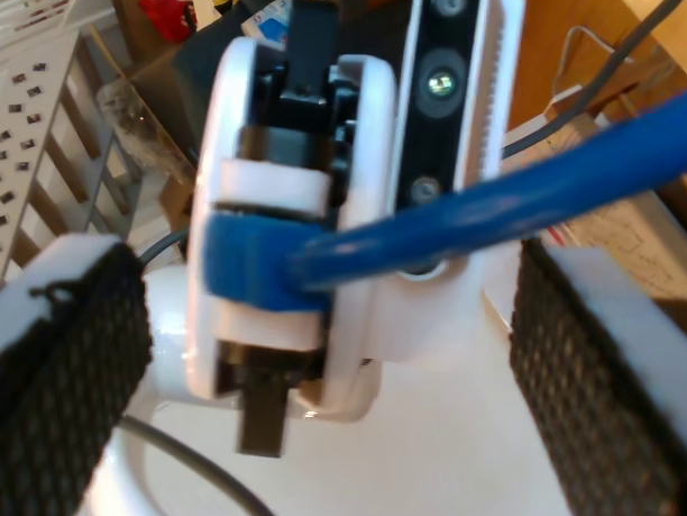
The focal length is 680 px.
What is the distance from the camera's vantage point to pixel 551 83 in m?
2.02

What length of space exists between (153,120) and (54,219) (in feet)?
3.82

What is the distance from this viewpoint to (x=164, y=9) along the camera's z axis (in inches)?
122.95

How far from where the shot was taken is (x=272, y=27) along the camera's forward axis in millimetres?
1846

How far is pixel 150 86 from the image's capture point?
126.55 inches

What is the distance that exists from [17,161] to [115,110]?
0.70 m

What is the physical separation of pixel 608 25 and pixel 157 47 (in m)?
2.36

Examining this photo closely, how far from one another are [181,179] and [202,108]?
1.55 meters

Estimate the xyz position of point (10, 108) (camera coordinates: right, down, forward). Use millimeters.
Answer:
(-1746, -784, 3627)

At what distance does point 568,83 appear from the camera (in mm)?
1957

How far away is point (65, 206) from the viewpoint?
418.8 cm

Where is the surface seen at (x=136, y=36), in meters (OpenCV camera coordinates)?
(-1.016, -1.086, 3.386)

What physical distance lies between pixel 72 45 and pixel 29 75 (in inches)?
11.05

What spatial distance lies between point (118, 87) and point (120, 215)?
1.90 meters

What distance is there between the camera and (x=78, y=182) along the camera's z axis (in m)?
4.20

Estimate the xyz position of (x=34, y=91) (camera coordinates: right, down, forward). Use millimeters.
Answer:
(-1621, -872, 3624)

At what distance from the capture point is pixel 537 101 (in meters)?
2.12

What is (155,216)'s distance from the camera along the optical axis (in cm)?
508.0
